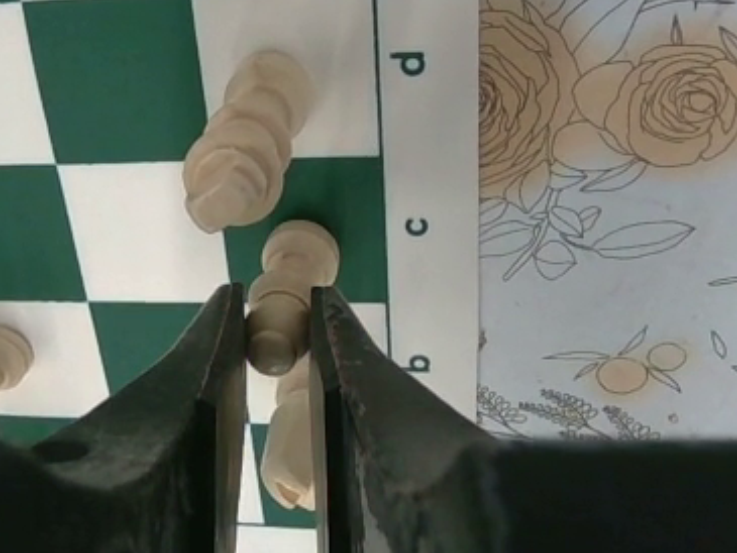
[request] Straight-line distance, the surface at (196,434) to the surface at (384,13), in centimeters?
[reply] Around 10.1 centimeters, point to point.
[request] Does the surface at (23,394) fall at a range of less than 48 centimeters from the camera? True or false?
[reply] true
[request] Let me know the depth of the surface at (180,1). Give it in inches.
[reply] It's roughly 6.1 inches from the lens.
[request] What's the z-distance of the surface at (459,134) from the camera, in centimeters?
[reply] 16.6 centimeters from the camera.
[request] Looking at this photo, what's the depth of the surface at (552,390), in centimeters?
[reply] Looks like 20.0 centimeters.
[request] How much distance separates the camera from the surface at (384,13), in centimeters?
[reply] Roughly 15.4 centimeters from the viewpoint.
